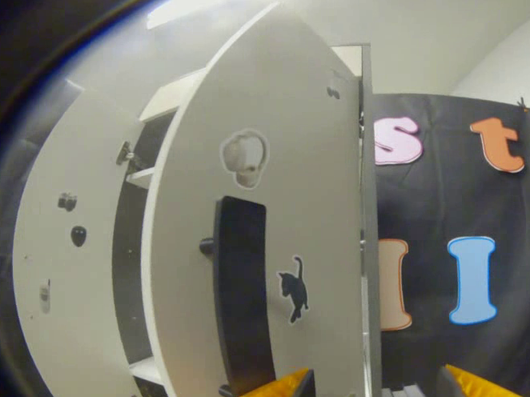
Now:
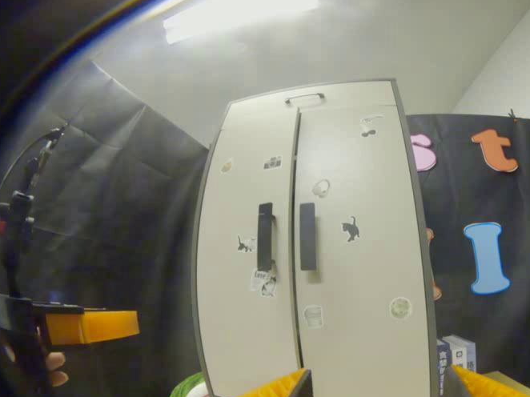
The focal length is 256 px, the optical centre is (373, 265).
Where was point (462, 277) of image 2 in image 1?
[439, 302]
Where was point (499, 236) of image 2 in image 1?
[491, 255]
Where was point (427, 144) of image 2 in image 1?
[412, 130]
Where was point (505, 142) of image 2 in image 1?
[511, 136]
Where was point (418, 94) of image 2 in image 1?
[409, 71]
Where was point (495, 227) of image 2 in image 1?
[488, 243]
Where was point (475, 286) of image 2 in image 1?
[454, 315]
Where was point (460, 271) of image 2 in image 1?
[438, 295]
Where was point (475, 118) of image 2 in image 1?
[476, 103]
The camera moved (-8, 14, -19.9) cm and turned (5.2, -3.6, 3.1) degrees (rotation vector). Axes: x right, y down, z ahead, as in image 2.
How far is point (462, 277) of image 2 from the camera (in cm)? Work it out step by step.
In image 1: (439, 302)
Lens distortion: too large to triangulate
Depth by eye ≈ 96.2 cm
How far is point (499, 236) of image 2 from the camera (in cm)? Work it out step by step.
In image 1: (491, 255)
Lens distortion: too large to triangulate
Depth by eye ≈ 95.6 cm
